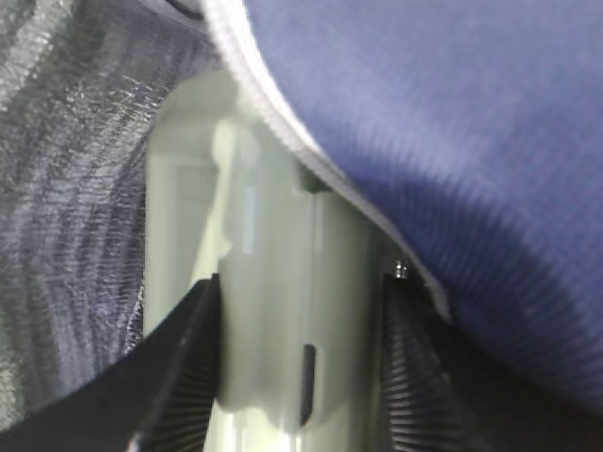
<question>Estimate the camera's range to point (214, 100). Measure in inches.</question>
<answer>4.4 inches.</answer>
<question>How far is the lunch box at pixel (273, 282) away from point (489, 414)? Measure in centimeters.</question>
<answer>4.5 centimeters.</answer>
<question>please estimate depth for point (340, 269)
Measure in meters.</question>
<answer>0.092 meters.</answer>
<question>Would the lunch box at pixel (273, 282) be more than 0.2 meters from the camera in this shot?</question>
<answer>Nope.</answer>
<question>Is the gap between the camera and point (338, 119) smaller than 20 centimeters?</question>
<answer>Yep.</answer>
